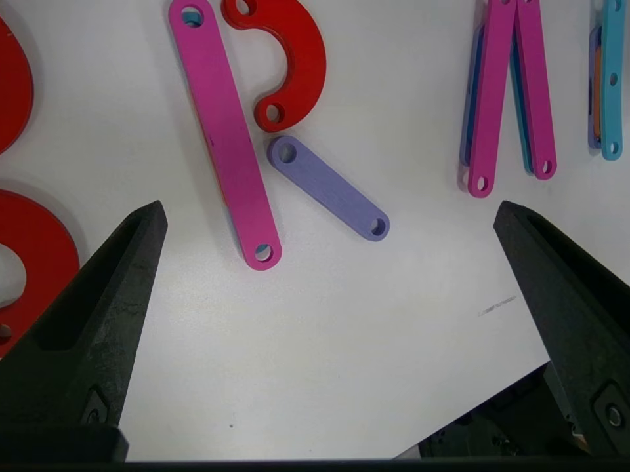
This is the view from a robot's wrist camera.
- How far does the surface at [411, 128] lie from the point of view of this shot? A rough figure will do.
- Around 26 centimeters.
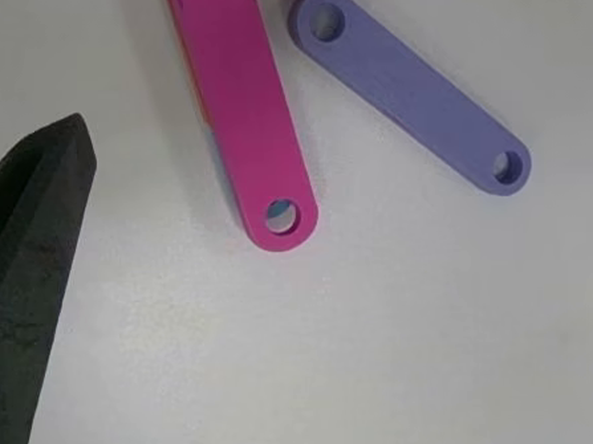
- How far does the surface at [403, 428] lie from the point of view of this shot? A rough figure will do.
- Around 26 centimeters.
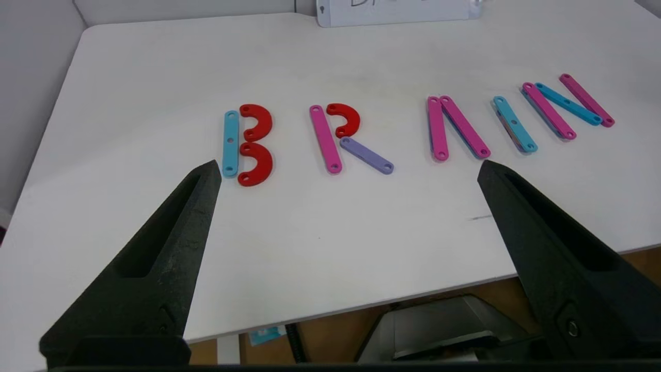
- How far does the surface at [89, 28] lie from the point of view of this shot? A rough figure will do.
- Around 61 centimeters.
